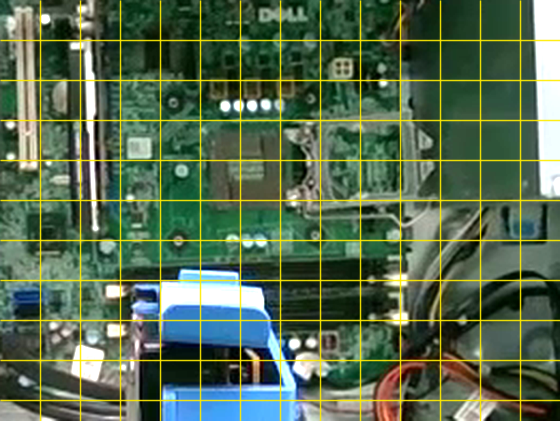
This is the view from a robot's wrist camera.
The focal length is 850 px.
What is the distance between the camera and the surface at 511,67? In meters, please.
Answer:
0.368 m
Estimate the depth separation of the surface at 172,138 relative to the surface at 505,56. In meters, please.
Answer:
0.091 m
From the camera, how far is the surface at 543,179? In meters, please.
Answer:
0.346 m
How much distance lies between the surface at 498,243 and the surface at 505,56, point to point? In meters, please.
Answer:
0.155 m
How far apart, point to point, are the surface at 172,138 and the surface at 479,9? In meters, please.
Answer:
0.167 m
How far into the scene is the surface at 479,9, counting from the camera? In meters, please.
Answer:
0.397 m
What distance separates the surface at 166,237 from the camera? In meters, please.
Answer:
0.460 m
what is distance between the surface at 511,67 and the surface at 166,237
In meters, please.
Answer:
0.194 m
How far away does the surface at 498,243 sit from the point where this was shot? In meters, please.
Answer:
0.500 m
